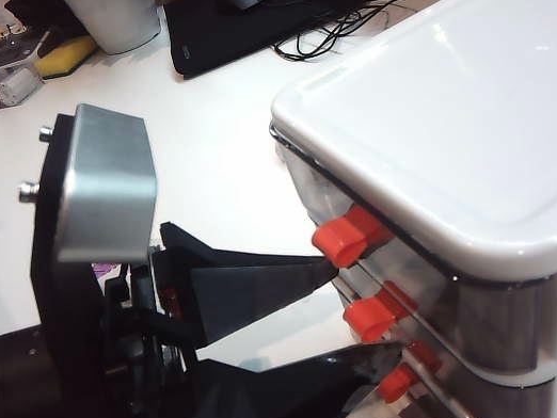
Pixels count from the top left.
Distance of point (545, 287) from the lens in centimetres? 11.7 centimetres
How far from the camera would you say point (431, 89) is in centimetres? 17.5 centimetres
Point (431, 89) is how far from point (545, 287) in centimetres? 8.5 centimetres
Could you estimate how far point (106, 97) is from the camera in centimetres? 73.1 centimetres
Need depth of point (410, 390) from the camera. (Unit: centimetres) 25.2 centimetres
